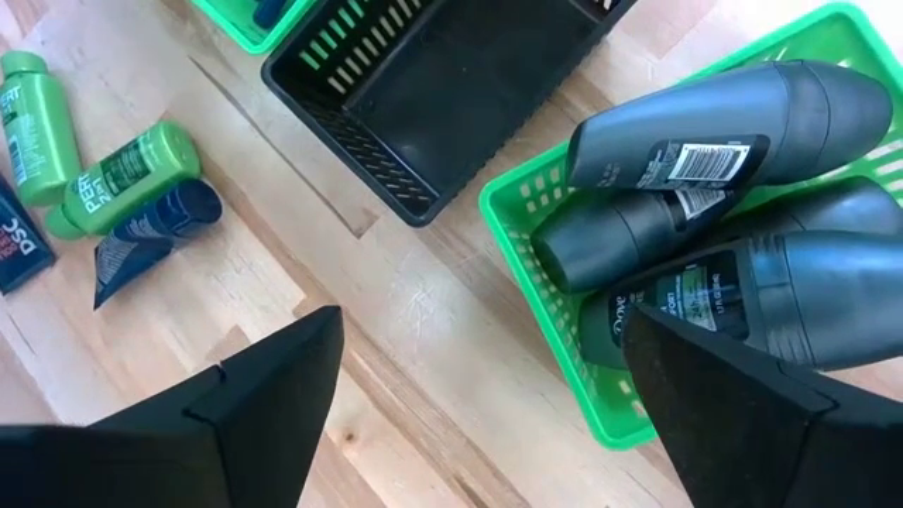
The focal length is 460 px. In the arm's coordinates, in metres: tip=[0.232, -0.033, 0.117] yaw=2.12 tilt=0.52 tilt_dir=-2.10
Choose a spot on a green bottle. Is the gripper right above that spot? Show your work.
Green bottle: at (133, 177)
Where the gripper would land: (534, 310)
Offset right in the picture ≈ -0.223 m
Offset up in the picture ≈ 0.073 m
Picture right, in the arm's axes = (cos(yaw), sin(yaw)) = (cos(2.12), sin(2.12)) = (-0.522, 0.853)
Picture up, in the arm's axes = (-sin(yaw), cos(yaw)) = (-0.853, -0.522)
Move = offset right × picture right + offset up × picture up = -0.223 × (-0.522, 0.853) + 0.073 × (-0.853, -0.522) = (0.054, -0.228) m
Target = tip + move = (0.232, -0.033) + (0.054, -0.228) = (0.286, -0.261) m
Length of the move = √(0.054² + (-0.228)²) = 0.234 m
Lined up (within 0.02 m)? 0.234 ≥ 0.02, so no
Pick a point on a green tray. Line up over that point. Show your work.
Green tray: at (833, 35)
Where the gripper would land: (534, 310)
Offset right in the picture ≈ 0.110 m
Offset up in the picture ≈ 0.100 m
Picture right, in the arm's axes = (cos(yaw), sin(yaw)) = (cos(2.12), sin(2.12)) = (-0.522, 0.853)
Picture up, in the arm's axes = (-sin(yaw), cos(yaw)) = (-0.853, -0.522)
Move = offset right × picture right + offset up × picture up = 0.110 × (-0.522, 0.853) + 0.100 × (-0.853, -0.522) = (-0.143, 0.042) m
Target = tip + move = (0.232, -0.033) + (-0.143, 0.042) = (0.089, 0.009) m
Length of the move = √((-0.143)² + 0.042²) = 0.149 m
Lined up before moving (within 0.02 m)? 0.149 ≥ 0.02, so no
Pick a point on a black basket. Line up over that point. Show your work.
Black basket: at (412, 78)
Where the gripper would land: (534, 310)
Offset right in the picture ≈ -0.065 m
Offset up in the picture ≈ 0.126 m
Picture right, in the arm's axes = (cos(yaw), sin(yaw)) = (cos(2.12), sin(2.12)) = (-0.522, 0.853)
Picture up, in the arm's axes = (-sin(yaw), cos(yaw)) = (-0.853, -0.522)
Move = offset right × picture right + offset up × picture up = -0.065 × (-0.522, 0.853) + 0.126 × (-0.853, -0.522) = (-0.074, -0.121) m
Target = tip + move = (0.232, -0.033) + (-0.074, -0.121) = (0.158, -0.154) m
Length of the move = √((-0.074)² + (-0.121)²) = 0.142 m
Lined up before moving (within 0.02 m)? 0.142 ≥ 0.02, so no
